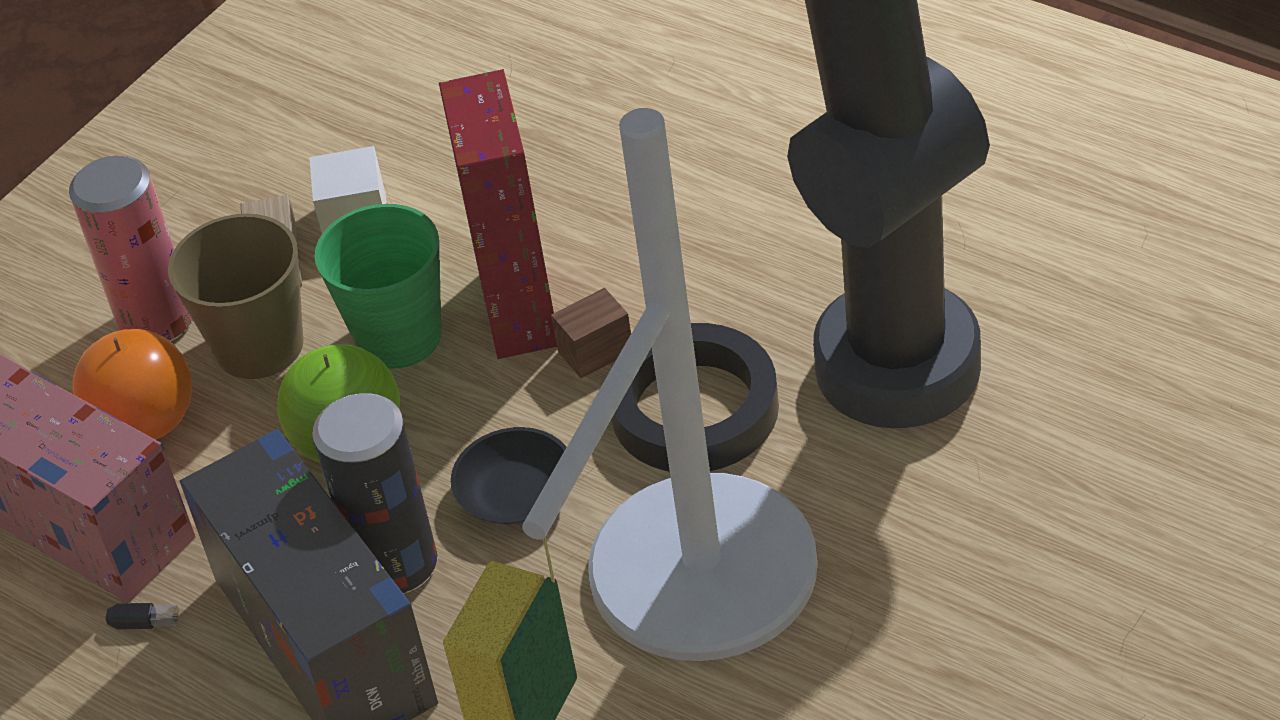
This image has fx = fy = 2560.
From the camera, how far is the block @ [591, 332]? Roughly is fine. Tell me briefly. Roughly 5 feet.
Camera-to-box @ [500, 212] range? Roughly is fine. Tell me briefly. Approximately 5 feet.
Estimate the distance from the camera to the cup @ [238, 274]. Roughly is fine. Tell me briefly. Roughly 6 feet from the viewpoint.
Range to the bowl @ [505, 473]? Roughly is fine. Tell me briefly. It's 5 feet away.
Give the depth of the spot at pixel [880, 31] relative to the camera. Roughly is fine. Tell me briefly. About 5 feet from the camera.
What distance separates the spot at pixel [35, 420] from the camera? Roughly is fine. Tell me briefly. About 5 feet.
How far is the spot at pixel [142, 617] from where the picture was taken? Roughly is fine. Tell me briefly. The depth is 5 feet.
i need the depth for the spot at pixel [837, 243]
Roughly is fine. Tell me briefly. Its depth is about 6 feet.
